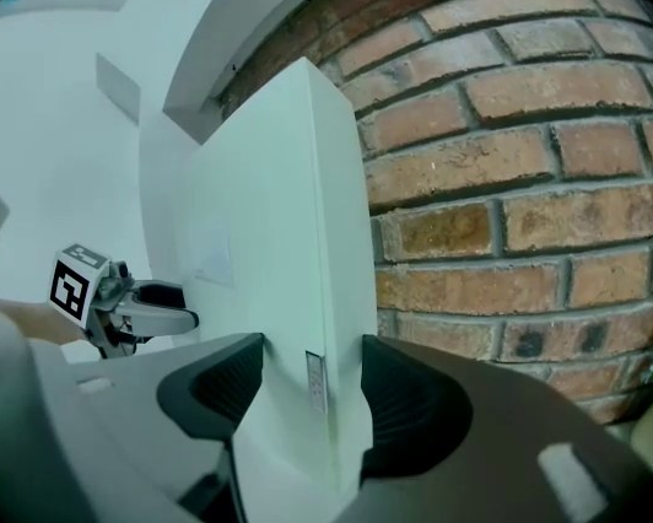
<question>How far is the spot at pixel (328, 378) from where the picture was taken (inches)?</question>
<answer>about 3.1 inches</answer>
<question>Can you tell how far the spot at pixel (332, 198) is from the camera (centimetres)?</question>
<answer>about 7.8 centimetres</answer>
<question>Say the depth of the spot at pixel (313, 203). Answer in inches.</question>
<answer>about 2.8 inches</answer>
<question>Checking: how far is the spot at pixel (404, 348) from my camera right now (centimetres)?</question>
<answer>about 7.3 centimetres</answer>
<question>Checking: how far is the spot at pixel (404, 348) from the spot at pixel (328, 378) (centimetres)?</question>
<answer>about 3.6 centimetres</answer>
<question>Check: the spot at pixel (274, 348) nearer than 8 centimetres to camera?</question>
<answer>no</answer>
